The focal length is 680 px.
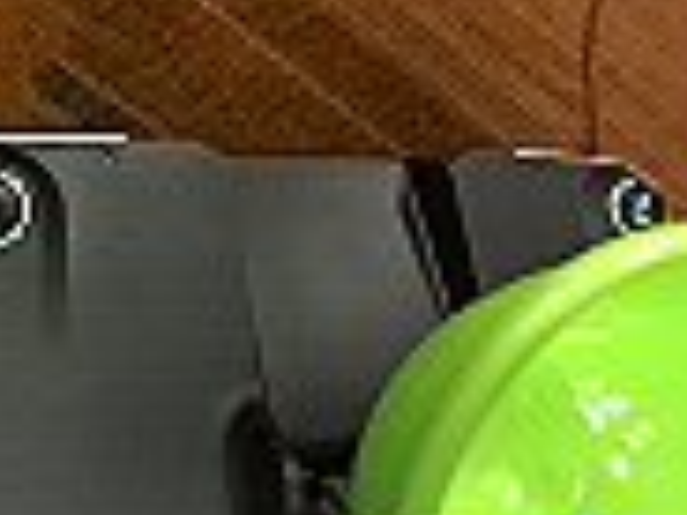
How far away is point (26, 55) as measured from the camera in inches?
27.73

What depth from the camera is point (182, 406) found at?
16.72 inches

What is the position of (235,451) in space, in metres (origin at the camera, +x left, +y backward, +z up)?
(0.068, -0.422, -0.122)

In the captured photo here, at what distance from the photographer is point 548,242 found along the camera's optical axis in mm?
618

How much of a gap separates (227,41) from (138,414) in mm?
553

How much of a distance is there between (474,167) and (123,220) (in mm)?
317

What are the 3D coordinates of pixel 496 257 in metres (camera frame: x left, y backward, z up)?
(-0.124, -0.592, 0.000)

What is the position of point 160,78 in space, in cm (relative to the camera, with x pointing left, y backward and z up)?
(21.6, -77.5, 21.3)

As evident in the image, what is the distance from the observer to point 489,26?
102.9 centimetres

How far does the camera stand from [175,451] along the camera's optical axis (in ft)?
1.36

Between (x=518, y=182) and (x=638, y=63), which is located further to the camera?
(x=638, y=63)

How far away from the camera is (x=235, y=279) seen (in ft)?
1.53

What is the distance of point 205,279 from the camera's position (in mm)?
458

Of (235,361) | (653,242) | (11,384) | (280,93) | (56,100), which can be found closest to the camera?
(653,242)

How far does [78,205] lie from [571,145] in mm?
812

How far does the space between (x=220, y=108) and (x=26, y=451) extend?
51.7 cm

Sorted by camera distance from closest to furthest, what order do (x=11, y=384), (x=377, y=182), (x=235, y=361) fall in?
(x=11, y=384) < (x=235, y=361) < (x=377, y=182)

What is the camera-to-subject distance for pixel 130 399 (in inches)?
16.32

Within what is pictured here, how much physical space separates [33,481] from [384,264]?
12.52 inches

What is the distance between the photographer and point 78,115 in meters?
0.72

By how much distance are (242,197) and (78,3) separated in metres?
0.41

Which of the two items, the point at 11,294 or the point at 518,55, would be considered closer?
the point at 11,294
